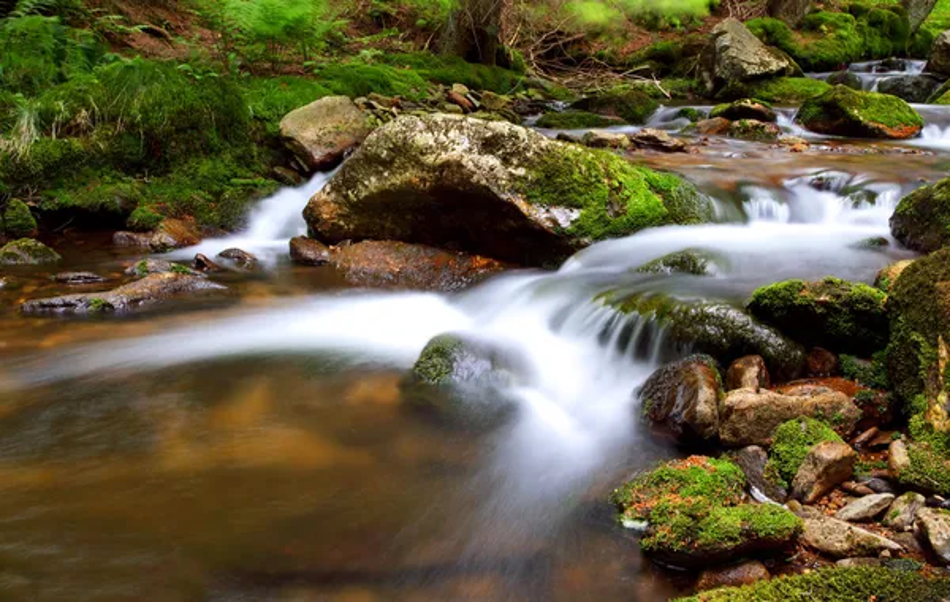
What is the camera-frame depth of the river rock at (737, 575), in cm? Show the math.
Edges: (696, 583), (767, 568)
Physical size across the view ≈ 28.8 cm
Size in pixels = √((767 - 696)² + (583 - 568)²) = 73 px
Focal length ≈ 650 px
Distance = focal length × physical size / size in pixels = 650 × 28.8 / 73 = 256.4 cm
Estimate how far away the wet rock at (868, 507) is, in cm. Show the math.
Edges: (835, 516), (895, 497)
Physical size across the view ≈ 27.5 cm
Size in pixels = √((895 - 835)² + (516 - 497)²) = 63 px
Distance = focal length × physical size / size in pixels = 650 × 27.5 / 63 = 283.7 cm
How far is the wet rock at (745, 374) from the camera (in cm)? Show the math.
Edges: (726, 372), (768, 372)
Physical size across the view ≈ 26.0 cm
Size in pixels = 768 - 726 = 42 px
Distance = focal length × physical size / size in pixels = 650 × 26.0 / 42 = 402.4 cm
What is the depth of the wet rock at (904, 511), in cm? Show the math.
Edges: (915, 492), (894, 529)
Physical size across the view ≈ 18.1 cm
Size in pixels = √((915 - 894)² + (529 - 492)²) = 43 px
Distance = focal length × physical size / size in pixels = 650 × 18.1 / 43 = 273.6 cm
